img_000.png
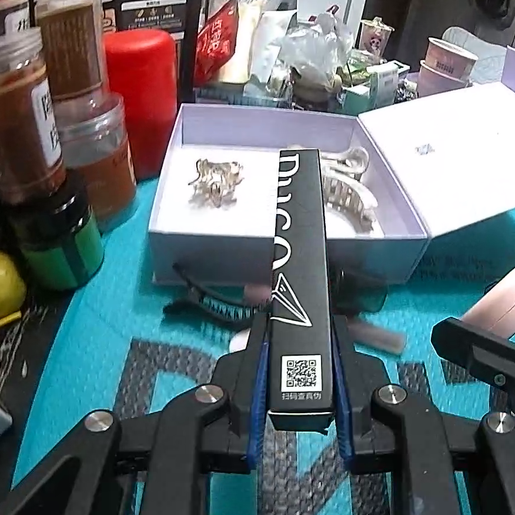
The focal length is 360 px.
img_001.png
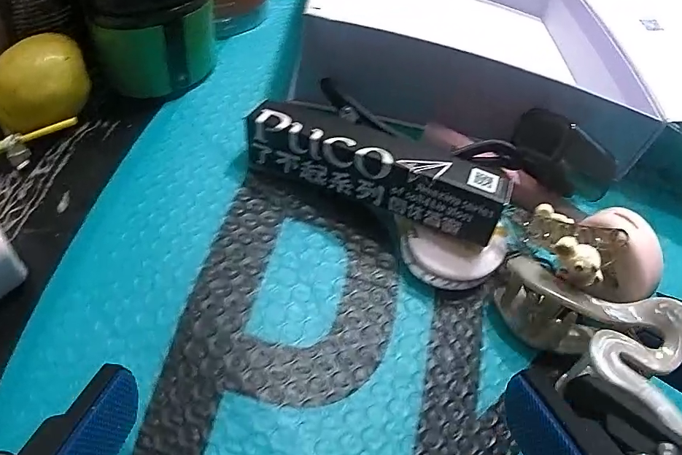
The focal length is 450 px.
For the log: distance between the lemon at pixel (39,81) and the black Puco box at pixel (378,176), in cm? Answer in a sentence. I'd say 16.9 cm.
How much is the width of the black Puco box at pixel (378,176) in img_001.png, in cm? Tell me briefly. 3.1 cm, roughly.
